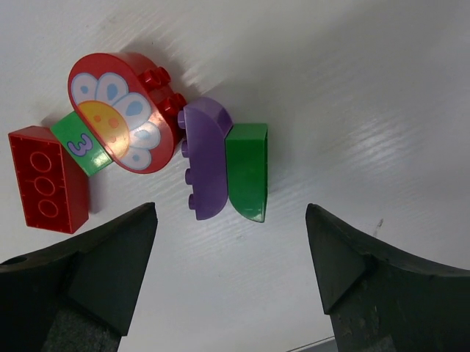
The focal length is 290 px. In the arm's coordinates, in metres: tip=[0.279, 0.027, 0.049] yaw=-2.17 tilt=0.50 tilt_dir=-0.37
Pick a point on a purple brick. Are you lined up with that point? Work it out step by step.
Purple brick: at (205, 167)
Going straight down, the gripper lands at: (232, 204)
Offset right in the picture ≈ -0.013 m
Offset up in the picture ≈ 0.021 m
Picture right, in the arm's axes = (cos(yaw), sin(yaw)) = (cos(-2.17), sin(-2.17)) = (-0.564, -0.826)
Picture up, in the arm's axes = (-sin(yaw), cos(yaw)) = (0.826, -0.564)
Move = offset right * picture right + offset up * picture up = -0.013 * (-0.564, -0.826) + 0.021 * (0.826, -0.564) = (0.025, -0.001) m
Goal = tip + move = (0.279, 0.027) + (0.025, -0.001) = (0.304, 0.026) m
Distance to move = sqrt(0.025^2 + (-0.001)^2) = 0.025 m
Lined up (within 0.02 m)? 0.025 >= 0.02, so no
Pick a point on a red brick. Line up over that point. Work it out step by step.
Red brick: at (48, 188)
Going straight down, the gripper lands at: (232, 204)
Offset right in the picture ≈ -0.114 m
Offset up in the picture ≈ 0.001 m
Picture right, in the arm's axes = (cos(yaw), sin(yaw)) = (cos(-2.17), sin(-2.17)) = (-0.564, -0.826)
Picture up, in the arm's axes = (-sin(yaw), cos(yaw)) = (0.826, -0.564)
Move = offset right * picture right + offset up * picture up = -0.114 * (-0.564, -0.826) + 0.001 * (0.826, -0.564) = (0.065, 0.094) m
Goal = tip + move = (0.279, 0.027) + (0.065, 0.094) = (0.344, 0.121) m
Distance to move = sqrt(0.065^2 + 0.094^2) = 0.114 m
Lined up already (within 0.02 m)? 0.114 >= 0.02, so no
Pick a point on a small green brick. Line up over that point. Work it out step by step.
Small green brick: at (79, 142)
Going straight down, the gripper lands at: (232, 204)
Offset right in the picture ≈ -0.079 m
Offset up in the picture ≈ 0.033 m
Picture right, in the arm's axes = (cos(yaw), sin(yaw)) = (cos(-2.17), sin(-2.17)) = (-0.564, -0.826)
Picture up, in the arm's axes = (-sin(yaw), cos(yaw)) = (0.826, -0.564)
Move = offset right * picture right + offset up * picture up = -0.079 * (-0.564, -0.826) + 0.033 * (0.826, -0.564) = (0.072, 0.047) m
Goal = tip + move = (0.279, 0.027) + (0.072, 0.047) = (0.351, 0.074) m
Distance to move = sqrt(0.072^2 + 0.047^2) = 0.086 m
Lined up already (within 0.02 m)? 0.086 >= 0.02, so no
